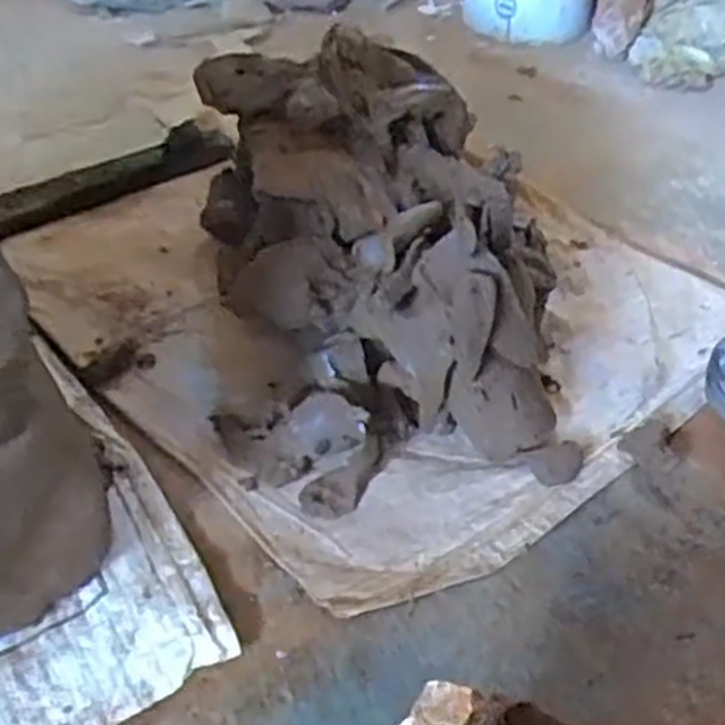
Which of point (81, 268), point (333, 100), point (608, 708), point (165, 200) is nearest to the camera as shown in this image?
point (608, 708)

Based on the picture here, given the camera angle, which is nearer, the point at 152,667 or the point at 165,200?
the point at 152,667

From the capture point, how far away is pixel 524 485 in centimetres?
60.0

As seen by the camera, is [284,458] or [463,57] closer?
[284,458]

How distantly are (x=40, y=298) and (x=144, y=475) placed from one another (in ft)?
0.692

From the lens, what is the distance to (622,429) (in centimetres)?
63.2

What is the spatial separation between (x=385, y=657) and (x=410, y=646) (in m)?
0.016

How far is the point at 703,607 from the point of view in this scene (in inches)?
20.56

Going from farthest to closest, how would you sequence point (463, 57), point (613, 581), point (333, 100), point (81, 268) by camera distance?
point (463, 57)
point (81, 268)
point (333, 100)
point (613, 581)

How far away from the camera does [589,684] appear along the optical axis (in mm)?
497

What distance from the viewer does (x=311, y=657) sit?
509 mm

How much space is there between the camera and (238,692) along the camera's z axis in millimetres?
496

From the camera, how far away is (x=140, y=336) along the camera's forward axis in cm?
73.5

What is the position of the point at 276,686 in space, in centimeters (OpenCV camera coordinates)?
(-4.8, 18.3, 49.6)

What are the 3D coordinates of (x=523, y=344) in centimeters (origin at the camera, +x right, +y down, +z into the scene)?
(10.9, -1.1, 60.5)

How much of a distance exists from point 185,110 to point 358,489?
0.569 metres

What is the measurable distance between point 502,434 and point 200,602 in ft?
0.752

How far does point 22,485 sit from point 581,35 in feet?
3.034

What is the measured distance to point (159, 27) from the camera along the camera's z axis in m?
1.233

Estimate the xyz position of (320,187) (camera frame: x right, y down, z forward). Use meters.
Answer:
(-0.026, -0.117, 0.647)

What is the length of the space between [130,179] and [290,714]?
23.13 inches

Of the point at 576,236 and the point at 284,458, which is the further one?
the point at 576,236

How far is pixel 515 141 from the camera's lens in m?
1.002
